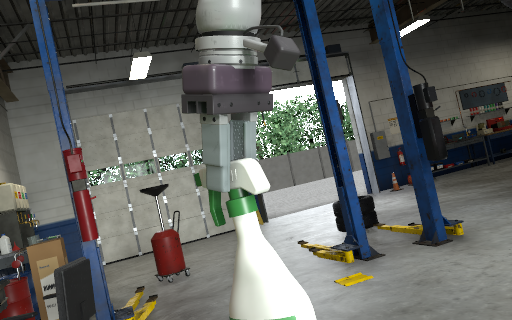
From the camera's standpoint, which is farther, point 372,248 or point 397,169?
point 397,169

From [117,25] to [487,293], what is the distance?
7891 mm

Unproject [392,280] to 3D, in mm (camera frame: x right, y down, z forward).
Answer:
(1236, 1091, 4011)

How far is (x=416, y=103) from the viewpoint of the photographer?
4944mm

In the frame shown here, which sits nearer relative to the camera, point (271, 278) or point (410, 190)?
point (271, 278)

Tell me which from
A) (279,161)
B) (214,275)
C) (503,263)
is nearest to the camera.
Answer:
(503,263)

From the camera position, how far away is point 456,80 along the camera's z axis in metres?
13.203

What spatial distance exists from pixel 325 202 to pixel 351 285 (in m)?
8.288

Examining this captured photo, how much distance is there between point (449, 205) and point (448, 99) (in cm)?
671.3

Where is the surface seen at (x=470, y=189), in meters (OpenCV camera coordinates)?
(4.180, 0.575, 8.633)

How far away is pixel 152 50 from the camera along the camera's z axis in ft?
34.183

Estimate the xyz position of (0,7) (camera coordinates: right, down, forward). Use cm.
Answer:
(-400.5, -239.0, 694.4)

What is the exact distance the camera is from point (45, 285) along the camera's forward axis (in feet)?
13.814

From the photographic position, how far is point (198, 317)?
4193mm

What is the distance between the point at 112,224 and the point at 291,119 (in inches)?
837.53

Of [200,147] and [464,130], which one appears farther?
[464,130]

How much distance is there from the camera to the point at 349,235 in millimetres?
5057

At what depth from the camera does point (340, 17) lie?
1127.4 centimetres

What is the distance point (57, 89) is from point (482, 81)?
12909 mm

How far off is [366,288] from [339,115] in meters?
2.004

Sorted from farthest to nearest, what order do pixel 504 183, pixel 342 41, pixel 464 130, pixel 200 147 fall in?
pixel 464 130, pixel 342 41, pixel 200 147, pixel 504 183

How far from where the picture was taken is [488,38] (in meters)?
13.765

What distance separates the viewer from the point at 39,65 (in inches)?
378.35
